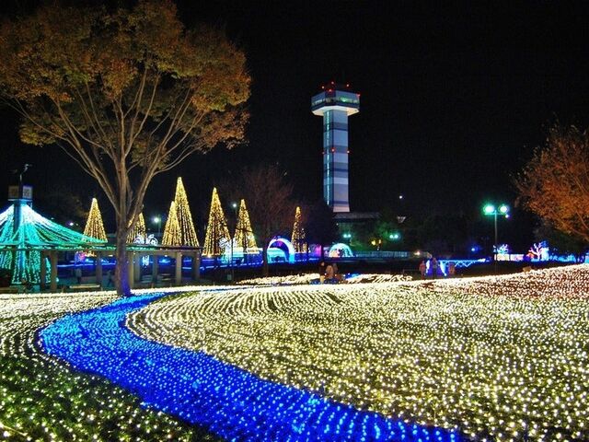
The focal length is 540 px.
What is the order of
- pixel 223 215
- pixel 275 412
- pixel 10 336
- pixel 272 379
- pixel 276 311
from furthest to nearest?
1. pixel 223 215
2. pixel 276 311
3. pixel 10 336
4. pixel 272 379
5. pixel 275 412

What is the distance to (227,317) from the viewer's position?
11.4 m

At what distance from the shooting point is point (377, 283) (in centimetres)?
2123

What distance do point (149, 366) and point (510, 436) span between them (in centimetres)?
451

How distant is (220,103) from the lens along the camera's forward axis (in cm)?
1598

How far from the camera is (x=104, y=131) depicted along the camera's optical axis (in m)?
15.9

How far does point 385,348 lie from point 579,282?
12102mm

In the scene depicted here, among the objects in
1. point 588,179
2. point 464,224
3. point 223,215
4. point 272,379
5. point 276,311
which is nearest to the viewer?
point 272,379

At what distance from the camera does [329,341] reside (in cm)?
856

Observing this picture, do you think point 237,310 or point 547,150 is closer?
point 237,310

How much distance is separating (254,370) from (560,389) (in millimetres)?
3517

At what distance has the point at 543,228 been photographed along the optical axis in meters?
41.8

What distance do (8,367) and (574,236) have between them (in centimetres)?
2902

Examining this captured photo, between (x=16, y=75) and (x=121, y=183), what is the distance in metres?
3.92

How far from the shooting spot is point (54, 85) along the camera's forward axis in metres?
14.2

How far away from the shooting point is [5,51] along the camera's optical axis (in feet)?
44.6

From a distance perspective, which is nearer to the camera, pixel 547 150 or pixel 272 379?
pixel 272 379

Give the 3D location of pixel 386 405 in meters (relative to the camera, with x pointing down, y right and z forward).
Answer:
(1.85, 0.93, 5.44)

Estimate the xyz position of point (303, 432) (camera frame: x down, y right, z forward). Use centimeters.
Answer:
(184, 8, 473)

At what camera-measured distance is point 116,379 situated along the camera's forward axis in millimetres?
6492

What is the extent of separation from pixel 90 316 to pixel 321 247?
5419 cm

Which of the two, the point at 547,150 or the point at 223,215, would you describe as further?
the point at 223,215

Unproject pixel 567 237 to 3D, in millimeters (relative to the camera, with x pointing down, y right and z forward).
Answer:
(1031, 17475, 34750)
